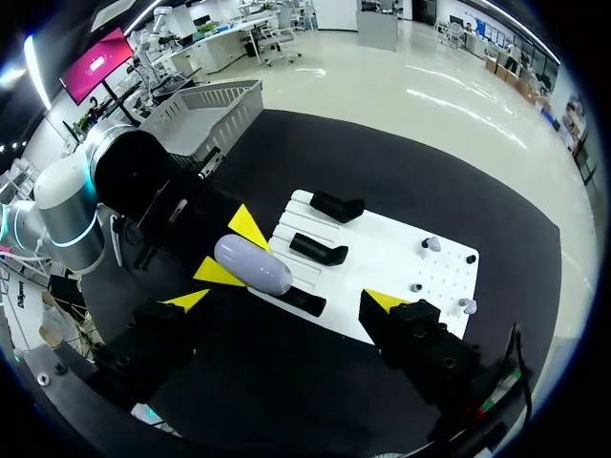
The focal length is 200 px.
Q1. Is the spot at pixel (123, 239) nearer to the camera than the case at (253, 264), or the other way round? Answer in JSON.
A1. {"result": "case at (253, 264)"}

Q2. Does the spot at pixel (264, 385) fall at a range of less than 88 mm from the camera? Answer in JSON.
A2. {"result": false}

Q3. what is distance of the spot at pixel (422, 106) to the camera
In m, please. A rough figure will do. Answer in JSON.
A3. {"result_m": 1.42}

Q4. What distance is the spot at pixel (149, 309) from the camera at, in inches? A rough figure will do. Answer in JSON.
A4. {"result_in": 2}

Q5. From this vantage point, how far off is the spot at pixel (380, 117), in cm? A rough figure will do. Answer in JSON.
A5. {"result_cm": 141}

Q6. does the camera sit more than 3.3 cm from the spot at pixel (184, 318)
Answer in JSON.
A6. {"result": true}

